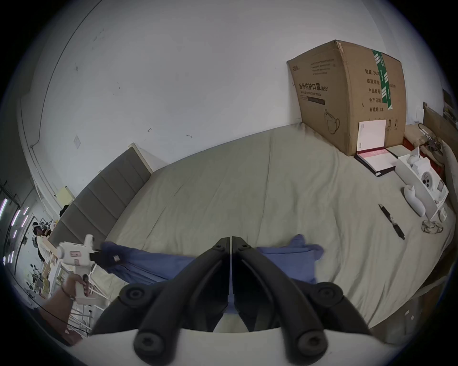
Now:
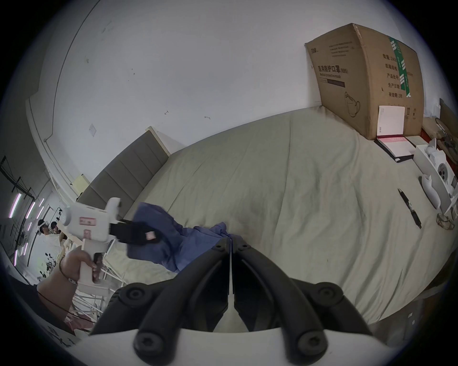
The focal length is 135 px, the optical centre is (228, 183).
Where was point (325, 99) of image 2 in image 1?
[306, 116]
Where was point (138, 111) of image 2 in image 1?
[122, 127]
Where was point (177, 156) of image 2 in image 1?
[159, 175]
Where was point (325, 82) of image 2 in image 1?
[305, 100]
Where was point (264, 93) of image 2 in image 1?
[245, 112]
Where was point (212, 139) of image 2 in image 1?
[194, 158]
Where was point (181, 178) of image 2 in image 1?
[163, 199]
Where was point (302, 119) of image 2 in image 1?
[282, 137]
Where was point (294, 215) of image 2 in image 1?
[272, 238]
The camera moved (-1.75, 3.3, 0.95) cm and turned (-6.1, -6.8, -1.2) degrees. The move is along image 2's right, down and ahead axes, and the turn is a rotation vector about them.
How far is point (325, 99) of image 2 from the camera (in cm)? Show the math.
Same point in image 1: (306, 116)
Lens distortion: too large to triangulate
Depth by eye ≈ 66.3 cm
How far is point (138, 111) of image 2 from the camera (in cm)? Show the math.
Same point in image 1: (122, 127)
Lens distortion: too large to triangulate
Depth by eye ≈ 105.1 cm
